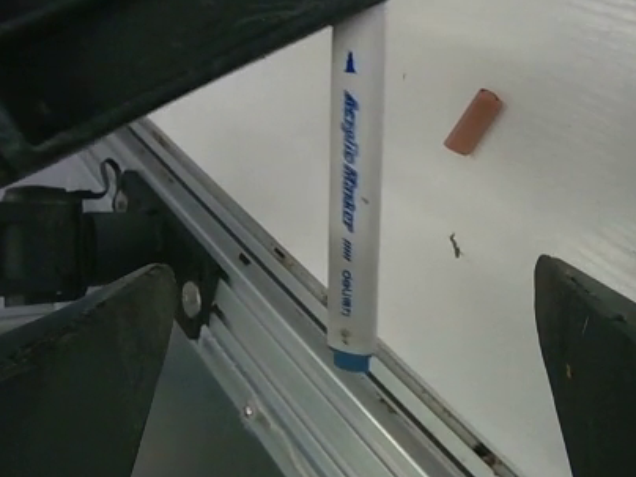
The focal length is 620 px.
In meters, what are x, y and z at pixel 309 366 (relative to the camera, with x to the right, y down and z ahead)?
(-0.005, 0.078, 0.393)

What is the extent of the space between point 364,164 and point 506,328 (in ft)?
0.512

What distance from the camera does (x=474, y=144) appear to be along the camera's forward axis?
27.5cm

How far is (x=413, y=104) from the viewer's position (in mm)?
308

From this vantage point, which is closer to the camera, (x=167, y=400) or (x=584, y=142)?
(x=584, y=142)

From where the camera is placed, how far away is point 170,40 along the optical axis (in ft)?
0.401

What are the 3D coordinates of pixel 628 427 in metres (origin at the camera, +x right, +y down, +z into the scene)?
(0.047, 0.028, 0.091)

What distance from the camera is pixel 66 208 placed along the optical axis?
471mm

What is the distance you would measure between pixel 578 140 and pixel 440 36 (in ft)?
0.305

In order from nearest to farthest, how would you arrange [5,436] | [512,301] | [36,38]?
[5,436] < [36,38] < [512,301]

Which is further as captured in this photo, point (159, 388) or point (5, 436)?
point (159, 388)

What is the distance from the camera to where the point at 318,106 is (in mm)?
374

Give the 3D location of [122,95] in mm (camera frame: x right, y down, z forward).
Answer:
(-38, -28, 123)

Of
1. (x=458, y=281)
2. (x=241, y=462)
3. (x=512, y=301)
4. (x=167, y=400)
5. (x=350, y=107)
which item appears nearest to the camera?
(x=350, y=107)

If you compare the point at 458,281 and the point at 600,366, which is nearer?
the point at 600,366

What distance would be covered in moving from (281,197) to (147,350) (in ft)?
0.922

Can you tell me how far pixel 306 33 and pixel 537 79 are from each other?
0.509 feet

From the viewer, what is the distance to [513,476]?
0.274 metres

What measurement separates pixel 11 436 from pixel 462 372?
0.233 metres

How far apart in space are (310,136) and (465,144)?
0.423 ft

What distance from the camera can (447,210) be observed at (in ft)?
0.959

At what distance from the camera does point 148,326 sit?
0.136m

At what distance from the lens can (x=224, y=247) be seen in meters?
0.469
